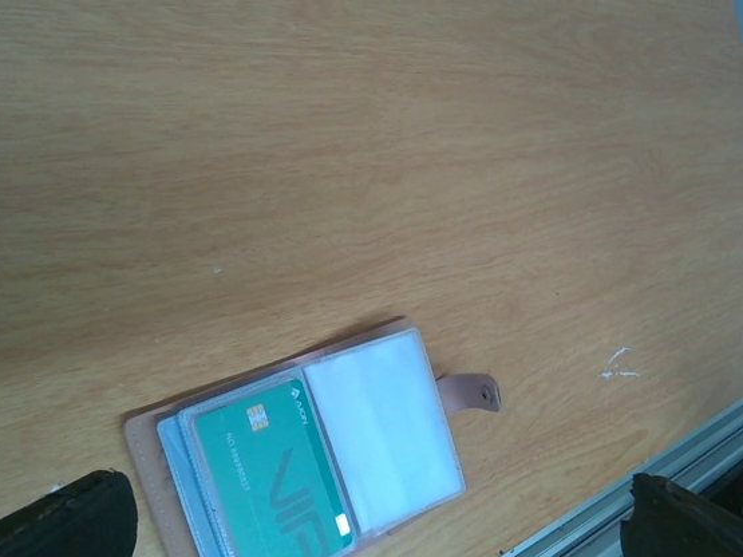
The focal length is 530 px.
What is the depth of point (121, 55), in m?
0.243
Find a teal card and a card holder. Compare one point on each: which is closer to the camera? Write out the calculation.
Teal card: pixel (288, 522), depth ≈ 24.0 cm
Card holder: pixel (368, 388), depth ≈ 26.7 cm
Comparison: 24.0 < 26.7
Answer: teal card
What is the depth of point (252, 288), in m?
0.259
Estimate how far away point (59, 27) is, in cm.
23.1
